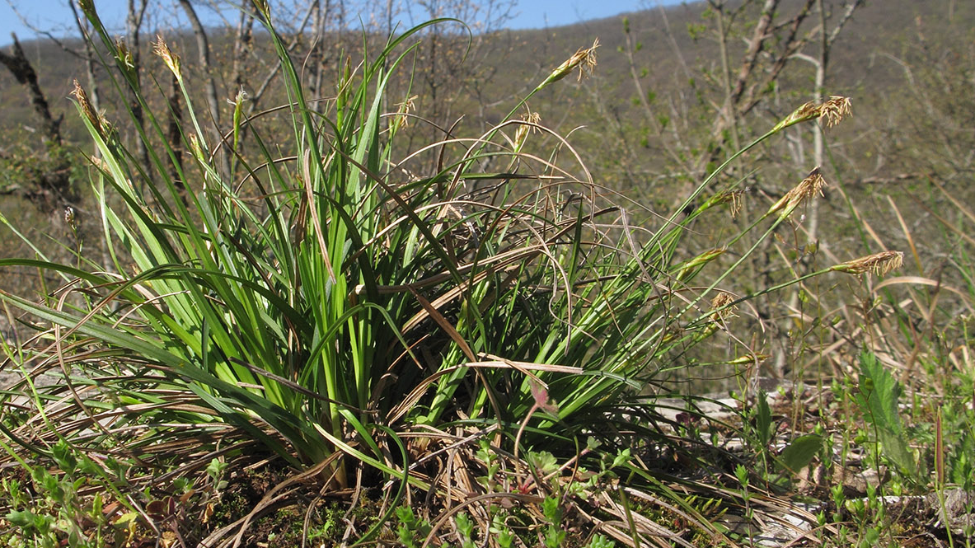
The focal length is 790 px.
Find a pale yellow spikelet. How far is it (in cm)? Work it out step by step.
Position in the image: (872, 264)
Edges: (831, 269), (903, 259)
Apparent size = √((903 − 831)² + (269 − 259)²) = 73 px
True size ≈ 2.2 cm
Depth = focal length × true size / apparent size = 790 × 2.2 / 73 = 23.8 cm
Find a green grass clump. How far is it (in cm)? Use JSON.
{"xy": [363, 316], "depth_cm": 24.8}
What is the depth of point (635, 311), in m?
0.275
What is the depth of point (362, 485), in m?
0.250
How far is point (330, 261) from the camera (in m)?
0.245
